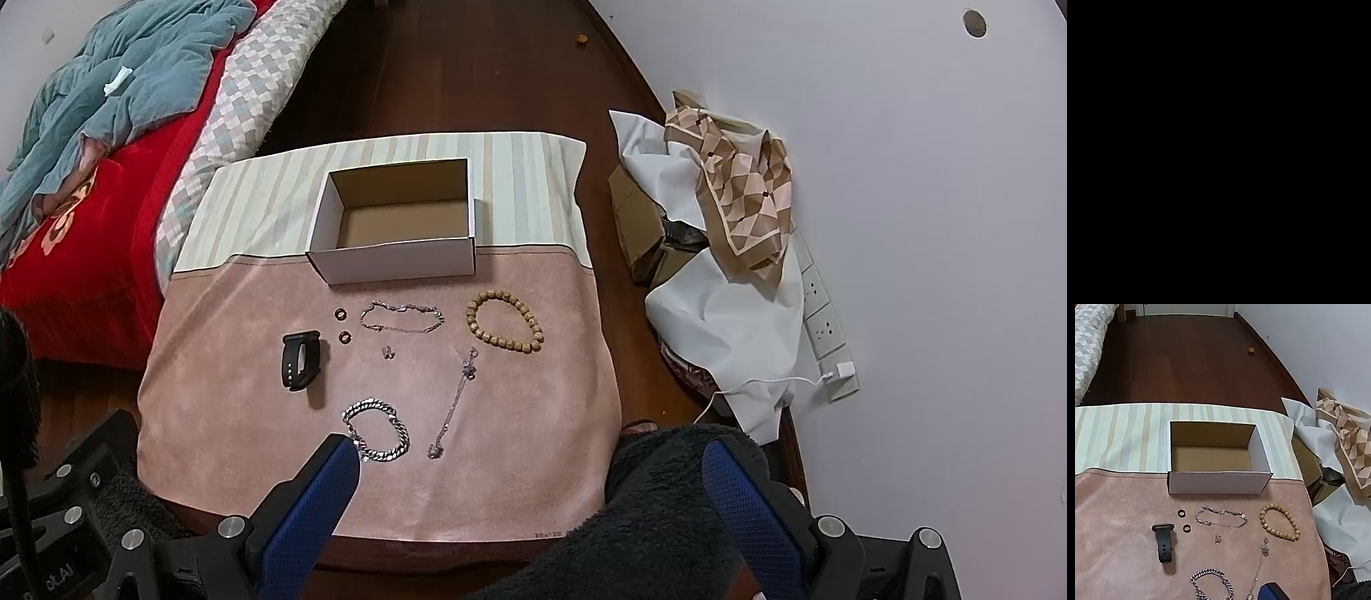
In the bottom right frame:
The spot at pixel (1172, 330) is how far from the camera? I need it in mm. 1963 mm
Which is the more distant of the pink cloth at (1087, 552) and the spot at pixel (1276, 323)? the spot at pixel (1276, 323)
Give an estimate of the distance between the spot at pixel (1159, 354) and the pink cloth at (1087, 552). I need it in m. 1.565 m
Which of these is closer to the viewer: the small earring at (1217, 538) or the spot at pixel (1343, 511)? the small earring at (1217, 538)
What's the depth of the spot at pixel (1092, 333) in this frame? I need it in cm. 86.5 cm
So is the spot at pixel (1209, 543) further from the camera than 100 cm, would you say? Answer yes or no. no
